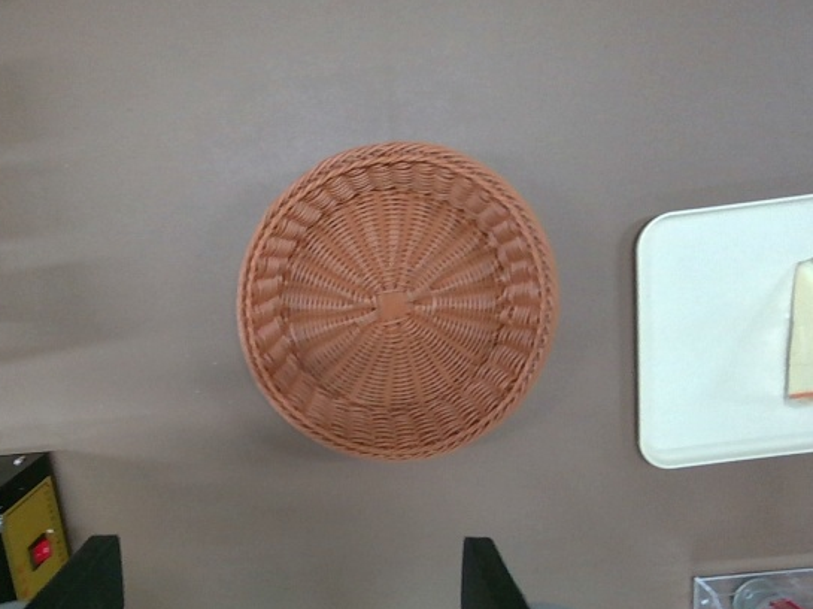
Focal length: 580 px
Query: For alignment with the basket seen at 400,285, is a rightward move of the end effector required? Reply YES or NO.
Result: YES
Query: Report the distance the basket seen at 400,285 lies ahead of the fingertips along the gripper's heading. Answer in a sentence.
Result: Counting only the direction the gripper points, the basket seen at 400,285 is ahead of the jaw tips by 42.0 cm.
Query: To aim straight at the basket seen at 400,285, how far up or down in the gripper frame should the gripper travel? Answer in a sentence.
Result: The TCP, moving up or down in the tool frame to center on the basket seen at 400,285, needs to go 5.6 cm up.
